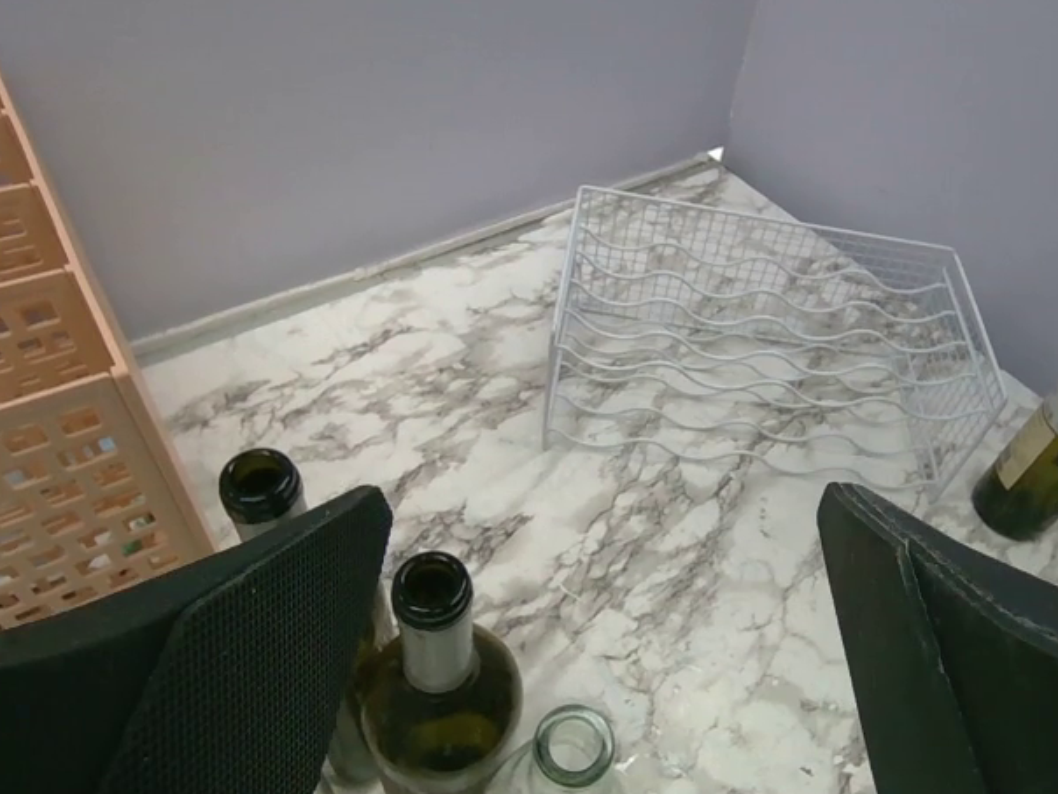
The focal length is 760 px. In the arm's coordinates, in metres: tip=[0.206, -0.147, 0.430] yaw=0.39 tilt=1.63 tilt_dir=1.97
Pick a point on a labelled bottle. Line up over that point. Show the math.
Labelled bottle: at (573, 737)
Spot straight below the gripper: (546, 767)
Error right in the image ≈ 0.009 m
Error up in the image ≈ 0.018 m
Image right, in the arm's axes = (cos(yaw), sin(yaw)) = (cos(0.39), sin(0.39)) = (0.925, 0.380)
Image up, in the arm's axes = (-sin(yaw), cos(yaw)) = (-0.380, 0.925)
Move = error right × image right + error up × image up = 0.009 × (0.925, 0.380) + 0.018 × (-0.380, 0.925) = (0.001, 0.020) m
Goal = tip + move = (0.206, -0.147) + (0.001, 0.020) = (0.207, -0.127) m
Length of the move = √(0.001² + 0.020²) = 0.02002 m
Lined up to begin with (within 0.02 m)? 0.02002 ≥ 0.02, so no
